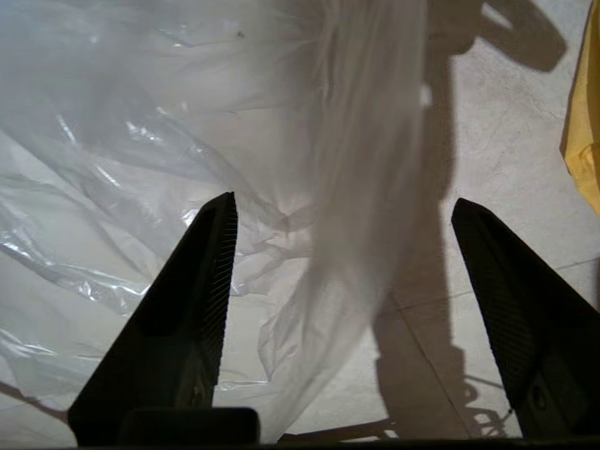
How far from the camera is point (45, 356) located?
48.7 cm

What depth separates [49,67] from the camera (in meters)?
0.24

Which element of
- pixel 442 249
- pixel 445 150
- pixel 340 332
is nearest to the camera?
pixel 445 150

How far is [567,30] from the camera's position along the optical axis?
0.22 m

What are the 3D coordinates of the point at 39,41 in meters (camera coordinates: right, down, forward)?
(-0.145, -0.102, 0.231)

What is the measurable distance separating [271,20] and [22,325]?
0.42 meters

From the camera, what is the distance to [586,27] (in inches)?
8.39

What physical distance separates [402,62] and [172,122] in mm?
149

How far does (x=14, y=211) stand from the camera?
333mm

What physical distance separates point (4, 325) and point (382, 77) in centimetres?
46.1

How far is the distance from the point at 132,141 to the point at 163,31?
83 mm

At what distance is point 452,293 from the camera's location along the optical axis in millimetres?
376

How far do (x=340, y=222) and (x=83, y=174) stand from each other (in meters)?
0.19

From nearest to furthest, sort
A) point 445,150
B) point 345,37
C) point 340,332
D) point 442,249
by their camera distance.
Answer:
1. point 345,37
2. point 445,150
3. point 442,249
4. point 340,332

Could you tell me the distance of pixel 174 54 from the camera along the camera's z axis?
238 millimetres

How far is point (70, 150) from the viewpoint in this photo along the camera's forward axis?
0.29 meters

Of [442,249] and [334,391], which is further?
[334,391]

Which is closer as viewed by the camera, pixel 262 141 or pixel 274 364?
pixel 262 141

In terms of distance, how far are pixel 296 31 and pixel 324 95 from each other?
0.04 meters

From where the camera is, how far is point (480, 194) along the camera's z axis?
29.7 cm

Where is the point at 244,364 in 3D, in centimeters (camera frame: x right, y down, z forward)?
(-6.6, 16.5, 48.1)

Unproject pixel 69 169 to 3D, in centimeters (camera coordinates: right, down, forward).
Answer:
(-16.8, -4.1, 30.1)

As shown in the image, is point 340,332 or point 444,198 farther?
point 340,332
